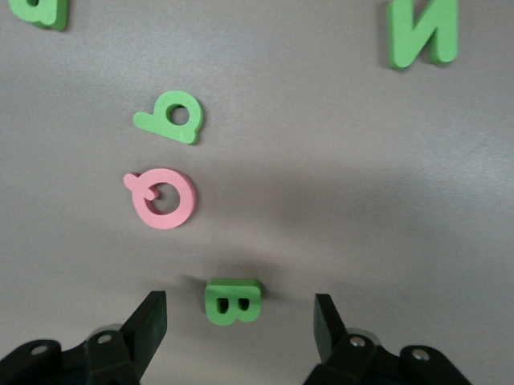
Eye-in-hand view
<question>In the image from the wrist camera, what shift lines the gripper up on the green letter at (436, 26)?</question>
<answer>Right 0.094 meters, up 0.144 meters</answer>
